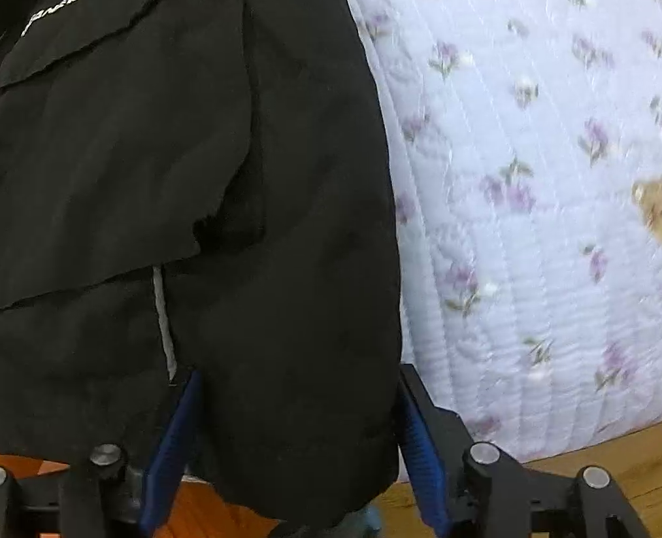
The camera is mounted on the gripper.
### Tell me how far into the scene pixel (325, 253) sits, measured from the camera.
10.4 cm

### Based on this photo, what's the distance between pixel (125, 345) and pixel (58, 249)?
4.5 cm

### Tell me the distance from the viewpoint to pixel (298, 156).
11.0 cm

